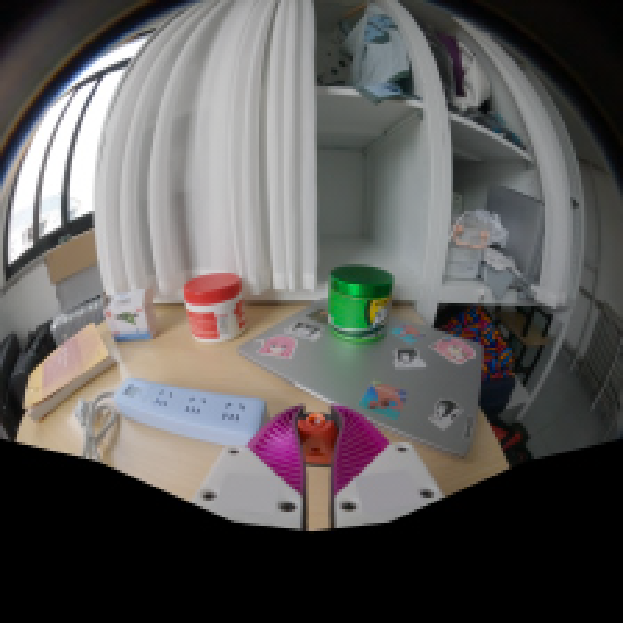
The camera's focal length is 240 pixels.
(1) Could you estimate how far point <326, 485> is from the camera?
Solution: 6.6 in.
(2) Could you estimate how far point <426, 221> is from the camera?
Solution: 16.9 in.
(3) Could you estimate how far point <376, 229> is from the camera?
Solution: 33.2 in.
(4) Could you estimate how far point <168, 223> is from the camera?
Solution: 14.3 in.
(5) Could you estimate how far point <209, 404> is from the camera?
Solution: 8.2 in.
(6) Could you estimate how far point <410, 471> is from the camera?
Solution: 2.8 in.
